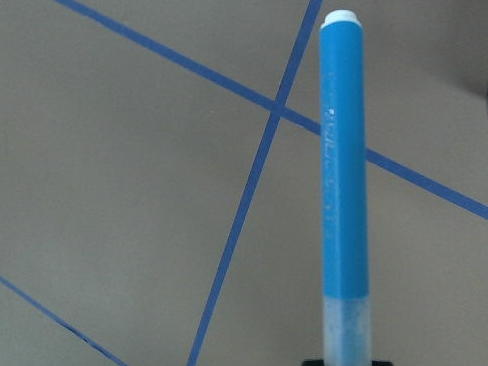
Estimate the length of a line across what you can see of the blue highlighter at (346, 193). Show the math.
Actual size ≈ 1.5 cm
Edges: (322, 194), (366, 193)
Apparent size = √((366 − 322)² + (194 − 193)²) = 44 px
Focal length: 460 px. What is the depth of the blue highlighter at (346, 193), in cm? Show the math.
Distance = focal length × actual size ÷ apparent size = 460 × 1.5 ÷ 44 = 15.7 cm
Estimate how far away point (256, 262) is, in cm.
46.0
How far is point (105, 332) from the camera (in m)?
0.582
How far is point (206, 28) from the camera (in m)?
0.407
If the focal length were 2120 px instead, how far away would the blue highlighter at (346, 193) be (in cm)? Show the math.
Distance = focal length × actual size ÷ apparent size = 2120 × 1.5 ÷ 44 = 72.3 cm
